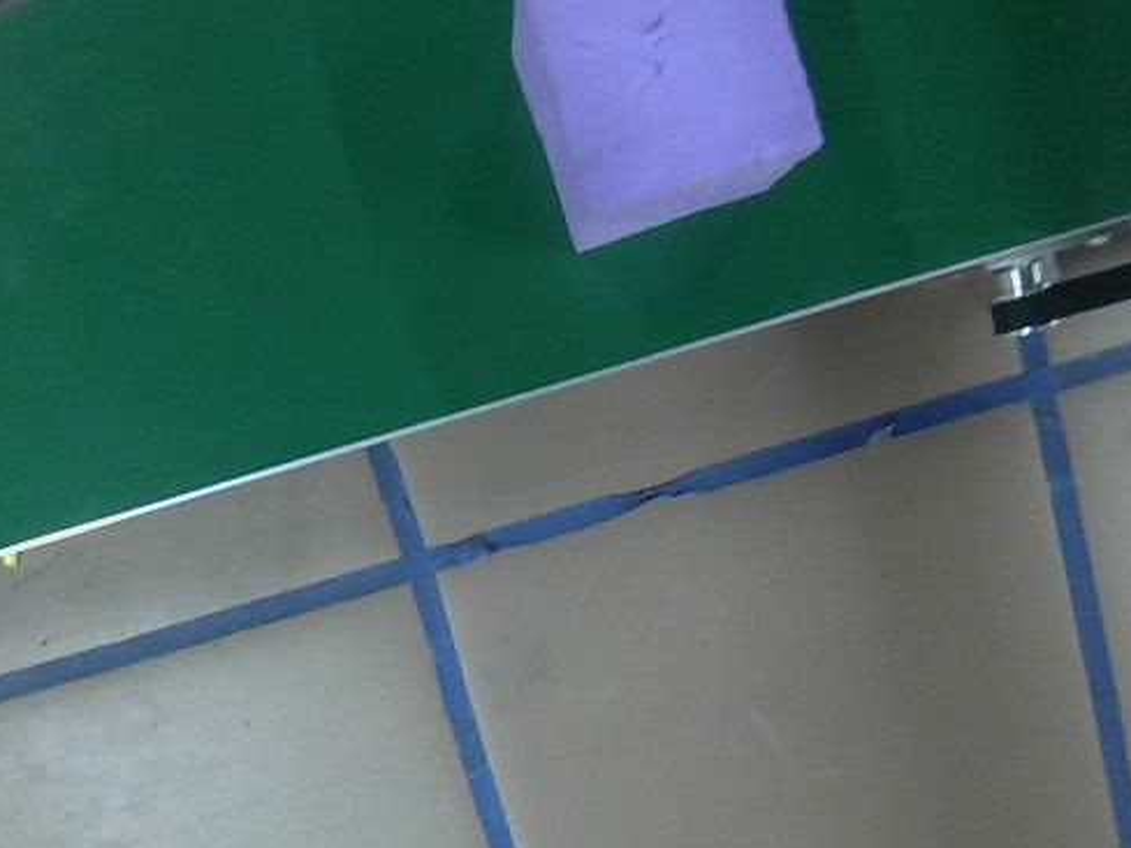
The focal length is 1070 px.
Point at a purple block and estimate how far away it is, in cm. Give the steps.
Pixel: (668, 105)
Endpoints: (538, 130), (795, 44)
Apparent size = √((795 - 538)² + (130 - 44)²) = 271 px
Real size ≈ 7.2 cm
Distance = focal length × real size / apparent size = 1070 × 7.2 / 271 = 28.4 cm
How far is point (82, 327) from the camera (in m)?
0.330
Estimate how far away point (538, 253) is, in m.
0.324
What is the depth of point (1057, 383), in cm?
40.0
